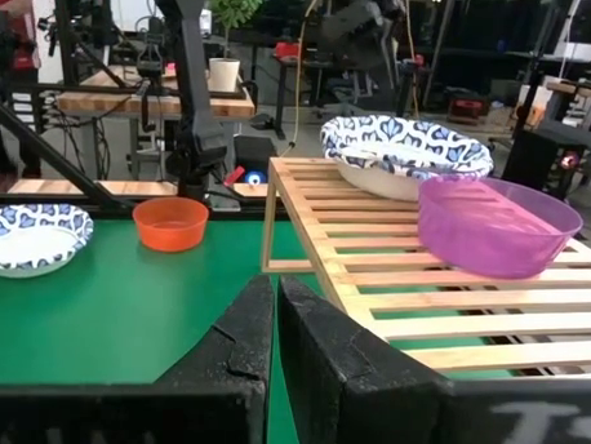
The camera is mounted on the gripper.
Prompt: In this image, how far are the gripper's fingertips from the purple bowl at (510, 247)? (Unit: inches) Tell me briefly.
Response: The purple bowl sits 10.4 inches from the gripper's fingertips.

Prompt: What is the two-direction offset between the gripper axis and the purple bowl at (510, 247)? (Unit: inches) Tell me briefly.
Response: Shift 7.1 inches right and 2.5 inches down.

